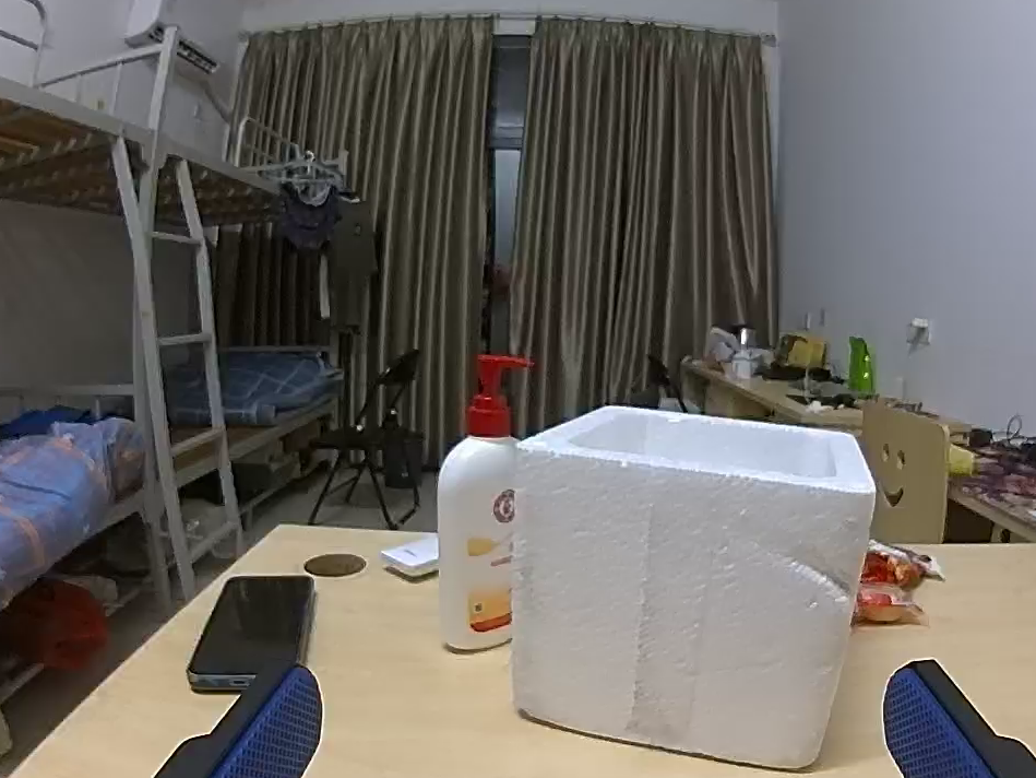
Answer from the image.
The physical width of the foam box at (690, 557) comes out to 6.7in.
